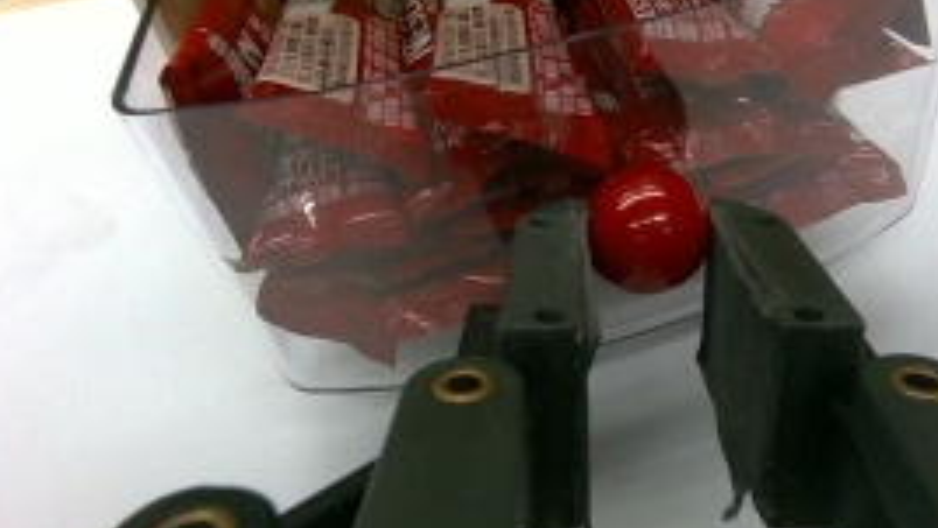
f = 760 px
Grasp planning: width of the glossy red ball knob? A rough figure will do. 15mm.
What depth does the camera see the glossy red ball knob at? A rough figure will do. 93mm.
